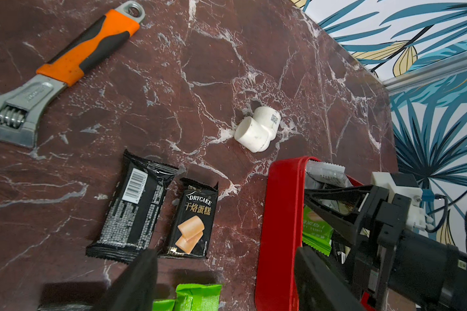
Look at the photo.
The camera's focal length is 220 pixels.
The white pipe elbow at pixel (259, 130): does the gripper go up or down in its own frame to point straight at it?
Down
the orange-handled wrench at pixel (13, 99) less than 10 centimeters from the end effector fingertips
No
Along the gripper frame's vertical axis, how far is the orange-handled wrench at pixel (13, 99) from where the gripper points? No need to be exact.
Up: 3 centimeters
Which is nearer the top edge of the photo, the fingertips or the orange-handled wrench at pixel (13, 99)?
The orange-handled wrench at pixel (13, 99)
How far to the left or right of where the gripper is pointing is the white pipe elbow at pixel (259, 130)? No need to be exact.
Right: 4 centimeters
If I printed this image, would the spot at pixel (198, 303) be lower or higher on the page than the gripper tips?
Lower
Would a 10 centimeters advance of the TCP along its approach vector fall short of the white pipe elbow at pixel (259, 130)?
Yes
